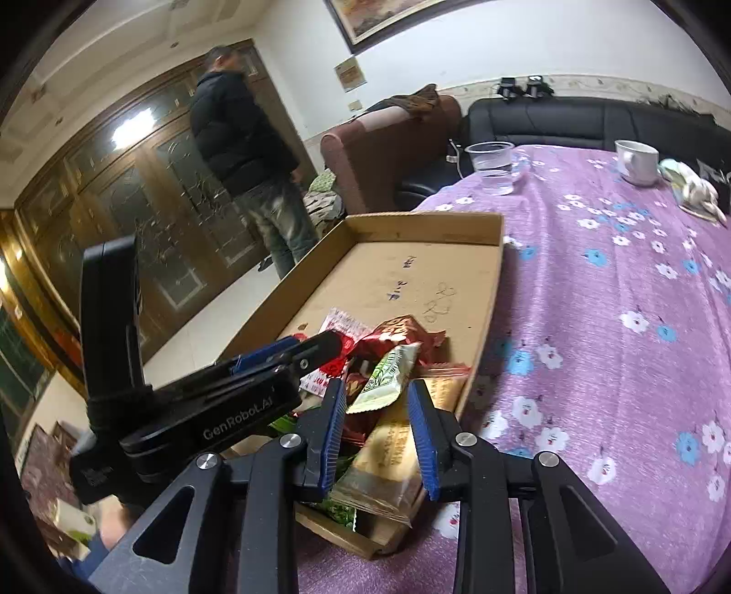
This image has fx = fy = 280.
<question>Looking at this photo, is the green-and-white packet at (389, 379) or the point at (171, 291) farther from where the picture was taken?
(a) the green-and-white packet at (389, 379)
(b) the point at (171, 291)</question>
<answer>(b)</answer>
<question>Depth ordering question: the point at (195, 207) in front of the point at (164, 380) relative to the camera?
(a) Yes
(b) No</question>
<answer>(b)</answer>
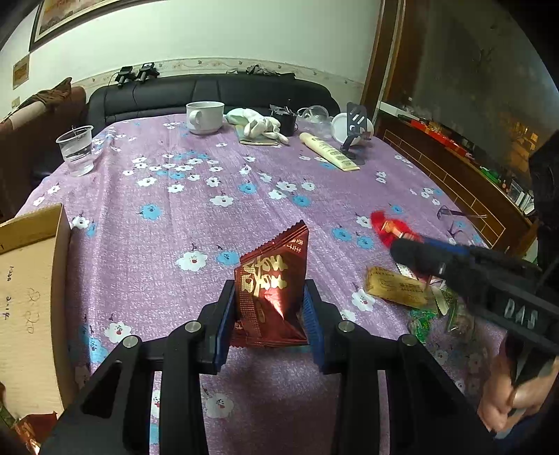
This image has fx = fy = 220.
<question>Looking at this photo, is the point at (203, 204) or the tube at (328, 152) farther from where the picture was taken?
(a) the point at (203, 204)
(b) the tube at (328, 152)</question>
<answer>(b)</answer>
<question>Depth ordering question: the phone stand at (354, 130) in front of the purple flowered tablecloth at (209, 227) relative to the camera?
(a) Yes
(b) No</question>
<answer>(b)</answer>
